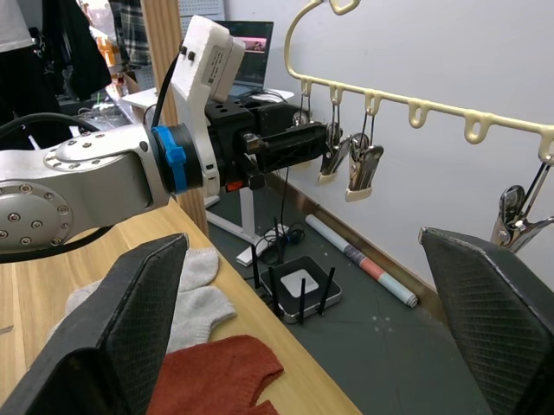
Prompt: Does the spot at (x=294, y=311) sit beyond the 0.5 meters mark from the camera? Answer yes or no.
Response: Yes.

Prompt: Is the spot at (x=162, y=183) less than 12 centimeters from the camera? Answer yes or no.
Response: No.

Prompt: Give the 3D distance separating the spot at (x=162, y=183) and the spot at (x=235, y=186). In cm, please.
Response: ~5.3 centimeters.

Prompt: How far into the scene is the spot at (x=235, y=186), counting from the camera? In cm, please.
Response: ~25.4 centimeters.

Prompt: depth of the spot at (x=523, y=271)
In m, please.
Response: ~0.071 meters.

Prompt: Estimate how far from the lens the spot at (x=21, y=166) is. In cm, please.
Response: ~19.8 centimeters.

